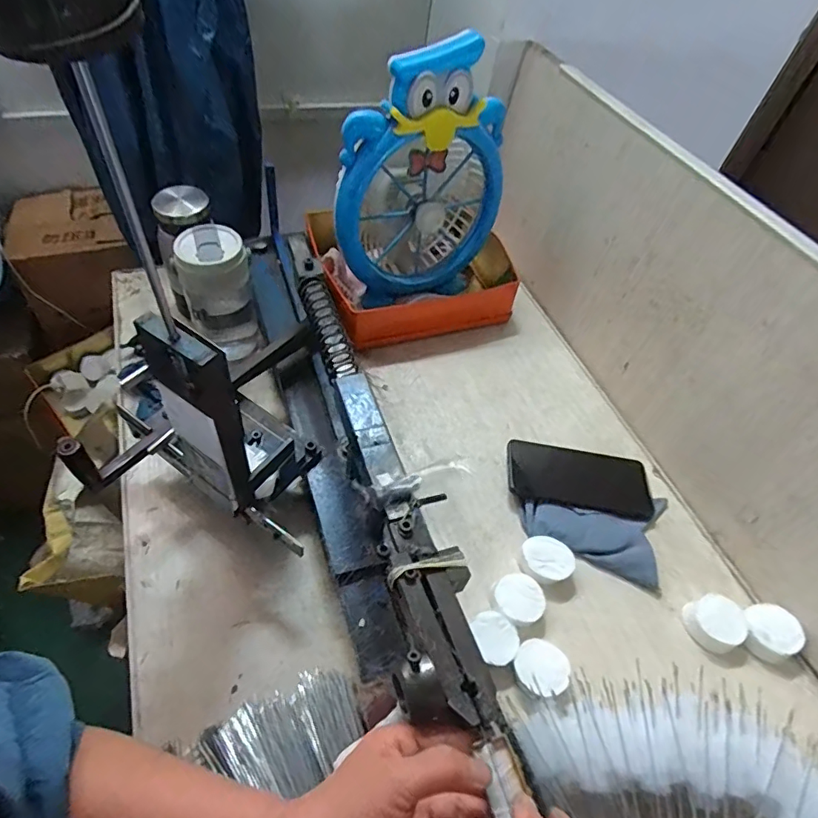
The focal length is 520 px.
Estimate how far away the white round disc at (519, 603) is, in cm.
51.0
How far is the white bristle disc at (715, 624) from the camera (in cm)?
50.1
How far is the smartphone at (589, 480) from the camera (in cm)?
58.9
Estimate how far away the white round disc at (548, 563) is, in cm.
53.3
